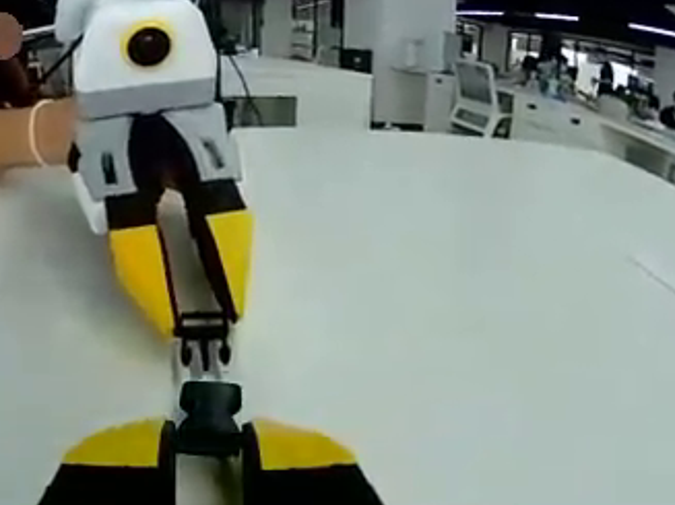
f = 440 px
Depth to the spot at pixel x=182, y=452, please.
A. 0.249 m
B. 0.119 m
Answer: B
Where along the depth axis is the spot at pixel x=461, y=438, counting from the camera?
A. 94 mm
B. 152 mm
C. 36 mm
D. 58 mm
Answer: B
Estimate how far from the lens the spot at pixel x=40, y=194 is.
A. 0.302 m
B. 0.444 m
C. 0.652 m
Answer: A
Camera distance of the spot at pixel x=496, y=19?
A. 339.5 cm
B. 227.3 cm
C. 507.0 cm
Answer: C
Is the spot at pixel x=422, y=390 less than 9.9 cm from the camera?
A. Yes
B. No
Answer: B
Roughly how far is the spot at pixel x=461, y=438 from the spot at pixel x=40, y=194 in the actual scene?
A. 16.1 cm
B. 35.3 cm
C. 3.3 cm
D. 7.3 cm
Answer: B
